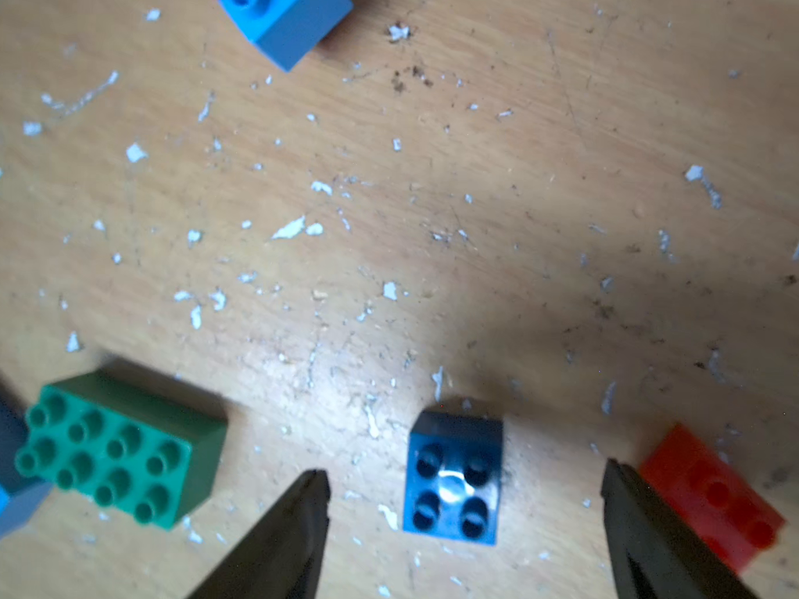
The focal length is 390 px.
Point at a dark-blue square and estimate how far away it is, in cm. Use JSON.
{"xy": [455, 452], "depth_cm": 12.7}
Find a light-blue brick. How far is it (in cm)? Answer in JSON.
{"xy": [284, 2], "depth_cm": 11.2}
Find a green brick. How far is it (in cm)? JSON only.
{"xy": [118, 445], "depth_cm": 13.9}
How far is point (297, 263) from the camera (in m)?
0.152
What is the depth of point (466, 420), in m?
0.141
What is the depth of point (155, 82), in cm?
15.8
